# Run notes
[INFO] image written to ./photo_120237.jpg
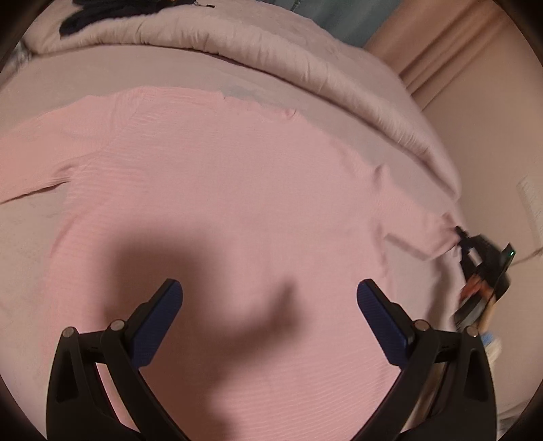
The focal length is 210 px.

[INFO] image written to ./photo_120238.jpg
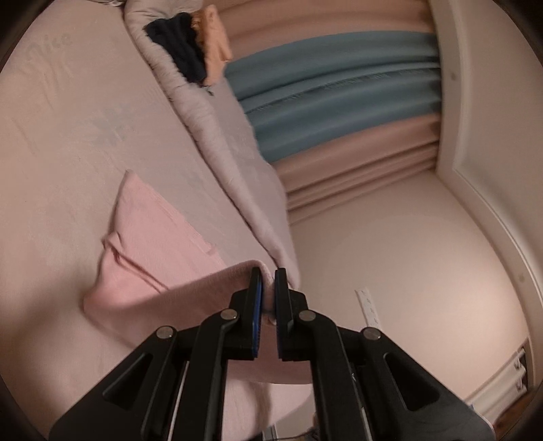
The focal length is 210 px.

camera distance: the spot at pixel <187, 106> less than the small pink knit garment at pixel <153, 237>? no
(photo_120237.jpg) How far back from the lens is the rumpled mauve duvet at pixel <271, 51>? approx. 26.2 cm
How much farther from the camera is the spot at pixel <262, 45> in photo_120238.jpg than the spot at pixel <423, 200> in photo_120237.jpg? 38.5 cm
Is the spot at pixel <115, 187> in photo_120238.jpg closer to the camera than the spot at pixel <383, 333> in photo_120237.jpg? no
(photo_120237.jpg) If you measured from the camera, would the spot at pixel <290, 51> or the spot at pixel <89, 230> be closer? the spot at pixel <89, 230>
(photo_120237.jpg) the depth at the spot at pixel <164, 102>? approx. 18.6 cm
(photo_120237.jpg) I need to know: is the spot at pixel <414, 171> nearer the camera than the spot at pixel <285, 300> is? no
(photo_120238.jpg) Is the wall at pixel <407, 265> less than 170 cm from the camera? yes
